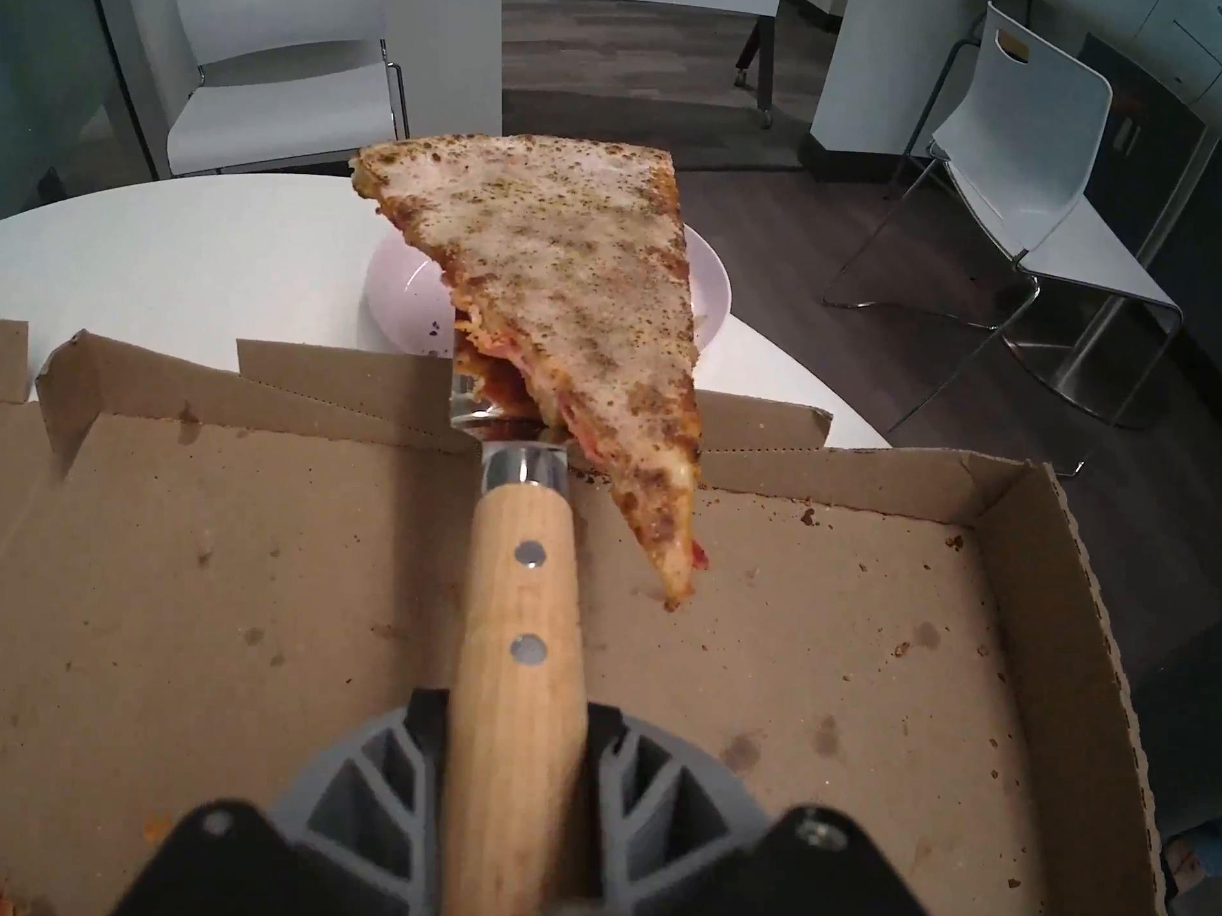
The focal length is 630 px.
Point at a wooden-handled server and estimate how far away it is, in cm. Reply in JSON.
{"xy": [511, 848], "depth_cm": 9.5}
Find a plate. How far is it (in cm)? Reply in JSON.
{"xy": [407, 300], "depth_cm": 32.8}
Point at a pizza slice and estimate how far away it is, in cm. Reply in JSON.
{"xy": [557, 242], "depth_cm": 21.7}
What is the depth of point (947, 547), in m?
0.24
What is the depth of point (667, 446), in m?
0.17
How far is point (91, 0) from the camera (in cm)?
113.5
